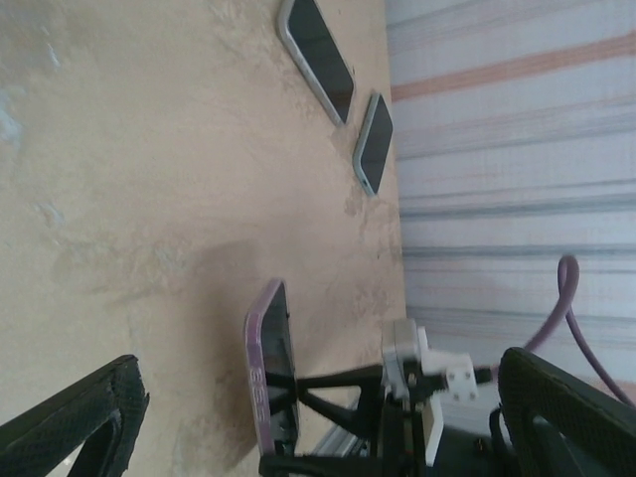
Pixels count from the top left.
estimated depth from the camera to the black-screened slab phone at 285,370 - 11.2 inches.
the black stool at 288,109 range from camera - Not found.
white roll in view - No.
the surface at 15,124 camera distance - 6.8 inches.
